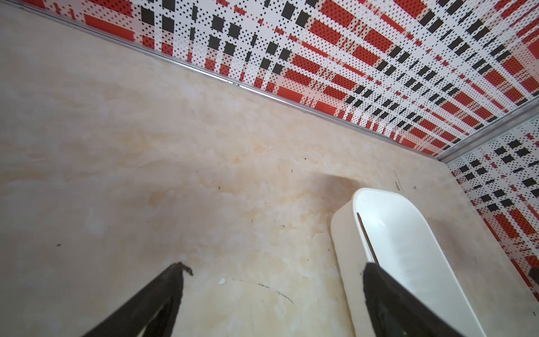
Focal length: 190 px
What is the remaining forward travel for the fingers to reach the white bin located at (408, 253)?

15.1 centimeters

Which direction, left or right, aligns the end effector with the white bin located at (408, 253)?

right

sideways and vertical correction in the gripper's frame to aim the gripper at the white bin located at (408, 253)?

22.6 centimeters right and 16.8 centimeters down

